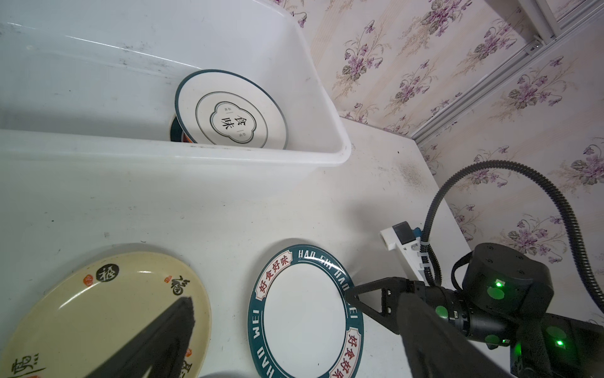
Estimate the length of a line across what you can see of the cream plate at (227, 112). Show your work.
Actual size: about 17.4 cm
Edge pixels: (175, 104), (281, 111)
Size in the image = sqrt((281 - 175)^2 + (111 - 104)^2) = 106 px
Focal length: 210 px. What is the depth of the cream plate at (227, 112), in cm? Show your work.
Depth = focal length * actual size / size in the image = 210 * 17.4 / 106 = 34.5 cm
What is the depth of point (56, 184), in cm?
15.6
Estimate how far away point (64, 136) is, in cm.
13.3
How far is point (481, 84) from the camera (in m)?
0.665
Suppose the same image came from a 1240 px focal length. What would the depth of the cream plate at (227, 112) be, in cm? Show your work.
Depth = focal length * actual size / size in the image = 1240 * 17.4 / 106 = 203.5 cm
